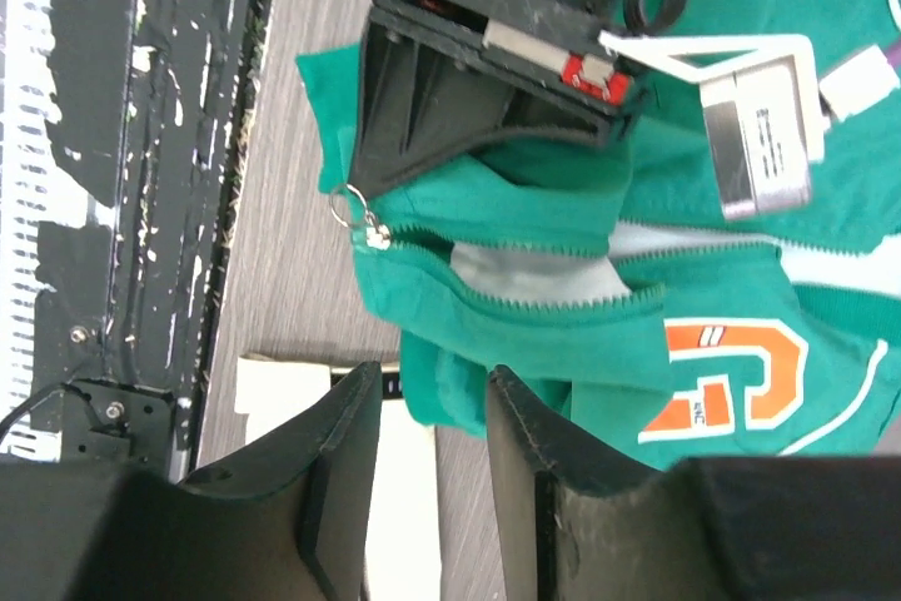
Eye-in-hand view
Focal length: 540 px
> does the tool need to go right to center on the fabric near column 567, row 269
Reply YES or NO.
YES.
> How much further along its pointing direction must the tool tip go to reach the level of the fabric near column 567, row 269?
About 3.5 inches.
